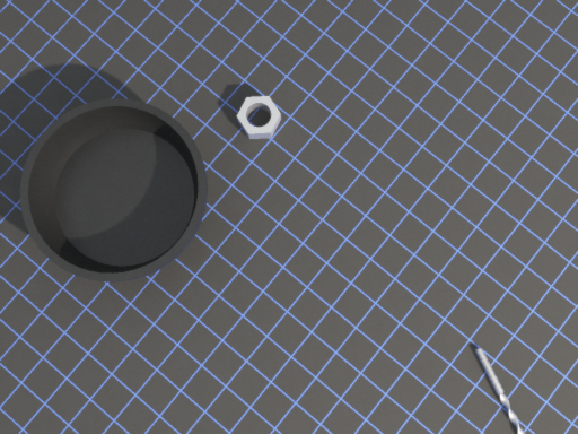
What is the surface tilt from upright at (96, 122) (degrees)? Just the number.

15

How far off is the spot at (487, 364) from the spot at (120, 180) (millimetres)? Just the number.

202

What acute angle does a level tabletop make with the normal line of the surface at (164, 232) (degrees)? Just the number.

90

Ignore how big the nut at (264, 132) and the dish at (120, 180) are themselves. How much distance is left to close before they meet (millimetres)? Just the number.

27

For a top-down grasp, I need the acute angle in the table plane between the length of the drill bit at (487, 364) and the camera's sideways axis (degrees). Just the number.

65

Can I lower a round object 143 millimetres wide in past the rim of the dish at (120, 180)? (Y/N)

N

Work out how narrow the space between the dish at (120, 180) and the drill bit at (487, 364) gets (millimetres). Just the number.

147

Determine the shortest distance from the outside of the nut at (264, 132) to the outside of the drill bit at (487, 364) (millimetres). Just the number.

147

